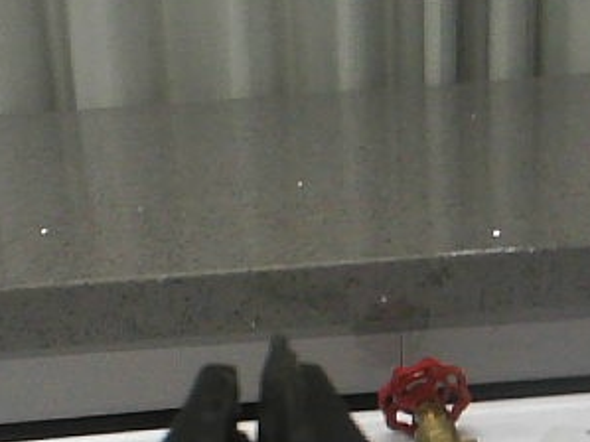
1. From this vantage point, how far off is the spot at (237, 64)? (in m) Return JSON.
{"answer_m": 1.136}
2. Which is the more distant of the spot at (198, 437) and the spot at (310, 231)? Return JSON.
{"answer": "spot at (310, 231)"}
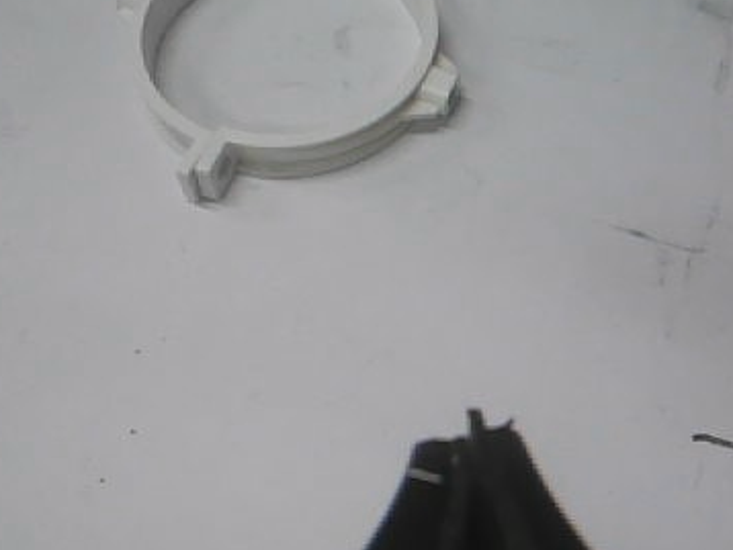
3. From this vantage point, how far off is the spot at (637, 281)? (in m) Return JSON.
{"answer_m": 0.365}
